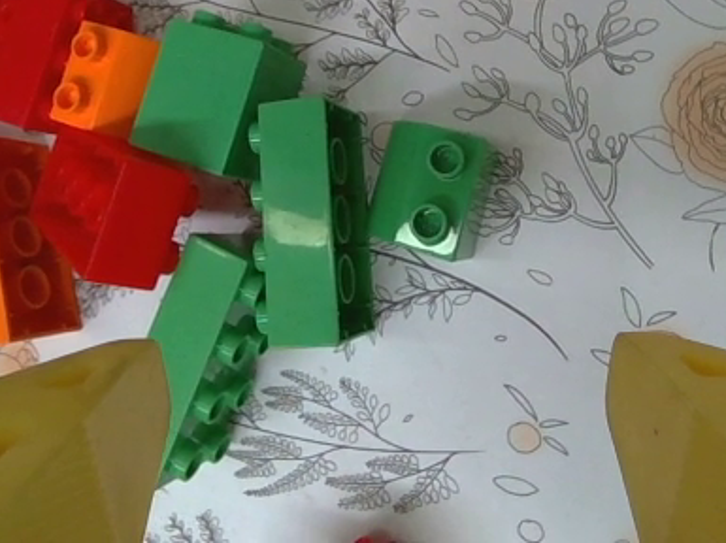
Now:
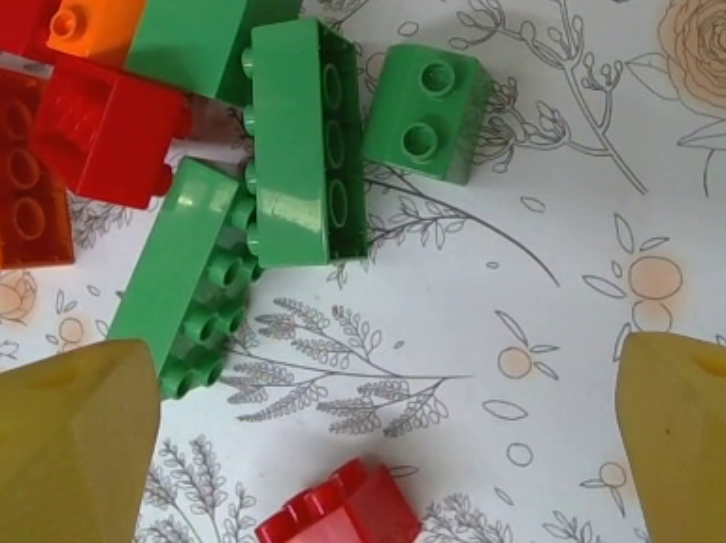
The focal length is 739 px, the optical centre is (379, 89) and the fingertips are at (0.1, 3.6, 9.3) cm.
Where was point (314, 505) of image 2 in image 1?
out of view
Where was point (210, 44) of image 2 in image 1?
[216, 118]
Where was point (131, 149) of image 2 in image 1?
[139, 229]
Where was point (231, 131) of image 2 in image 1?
[235, 199]
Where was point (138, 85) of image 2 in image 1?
[146, 165]
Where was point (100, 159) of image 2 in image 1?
[109, 240]
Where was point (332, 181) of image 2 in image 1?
[341, 257]
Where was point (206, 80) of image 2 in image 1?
[213, 155]
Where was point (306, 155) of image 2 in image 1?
[315, 233]
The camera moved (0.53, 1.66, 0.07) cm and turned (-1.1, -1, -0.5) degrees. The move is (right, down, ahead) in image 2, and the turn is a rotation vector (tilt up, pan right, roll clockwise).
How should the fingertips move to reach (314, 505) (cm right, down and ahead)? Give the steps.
Same point in image 1: out of view, so can't triangulate
Estimated depth ≈ 17.5 cm
Right of the camera ≈ -1.5 cm
Down from the camera ≈ 10.0 cm
Offset = (right, down, depth) − fingertips = (-1.5, 10.0, 17.5) − (0.1, 3.6, 9.3) = (-1.6, 6.4, 8.2) cm
Between the fingers? no
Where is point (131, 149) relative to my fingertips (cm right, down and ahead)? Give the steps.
Same point in image 1: (139, 229)
Lens distortion: small
Without the rotation = (139, 229) rotated by (1.1, 1, 0.5) degrees = (153, 212)
Parallax in y = 212 − 149 = 63 px
Pixels from centre = 212 − 89 = 123 px
Depth = (focal length × move down − pixels from centre × move ahead) ÷ parallax = (739 × 1.66 − 123 × 0.07) ÷ 63 = (1226.74 − 8.61) ÷ 63 = 1218.13 ÷ 63 = 19.3 cm
Right of the camera = (x − centre x) × depth ÷ focal length = (131 − 379) × 19.3 ÷ 739 = -6.5 cm
Down from the camera = (y − centre y) × depth ÷ focal length = (149 − 89) × 19.3 ÷ 739 = 1.6 cm
Offset = (right, down, depth) − fingertips = (-6.5, 1.6, 19.3) − (0.1, 3.6, 9.3) = (-6.6, -2.0, 10.0) cm
Between the fingers? no
